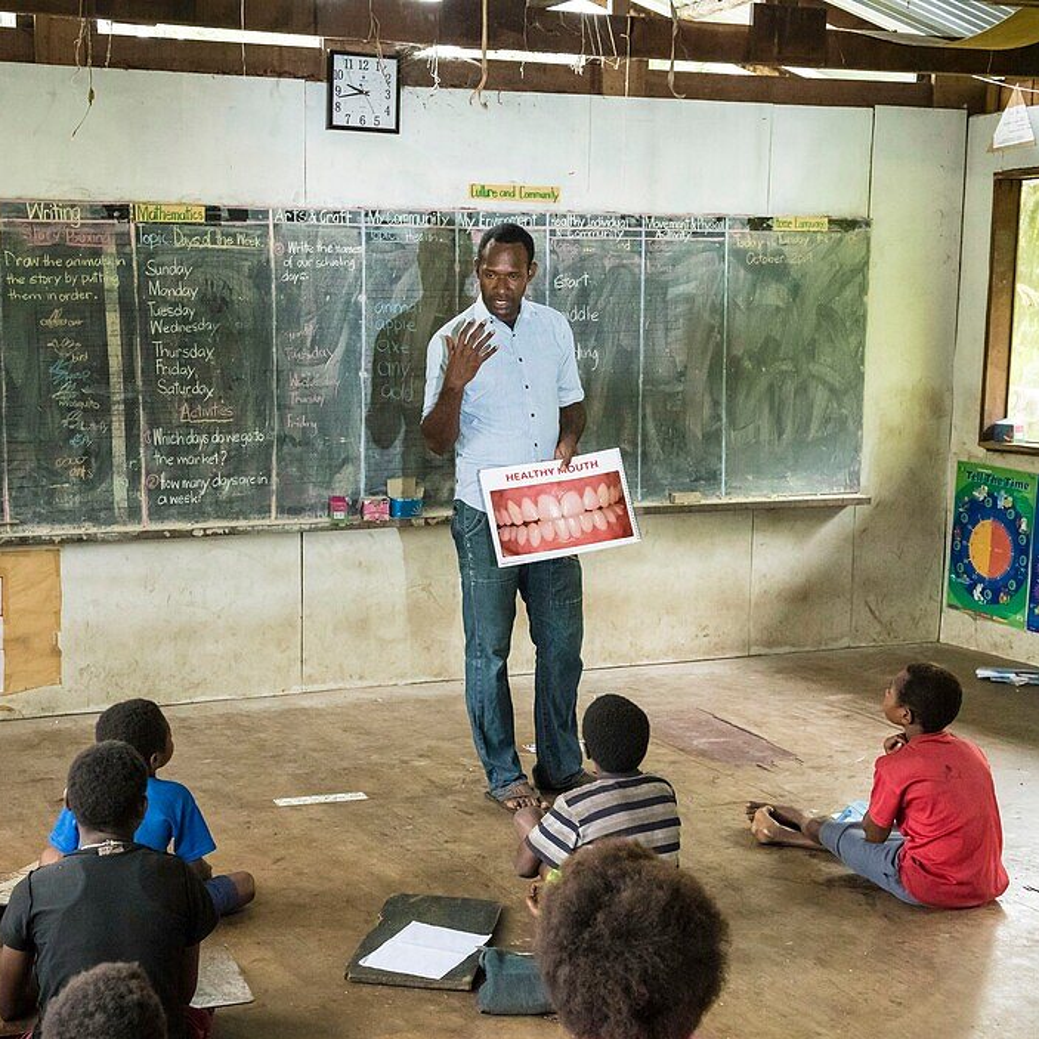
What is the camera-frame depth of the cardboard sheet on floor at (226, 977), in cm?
343.6
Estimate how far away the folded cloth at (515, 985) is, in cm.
335.9
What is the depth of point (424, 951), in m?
3.596
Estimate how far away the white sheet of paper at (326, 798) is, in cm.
484.4
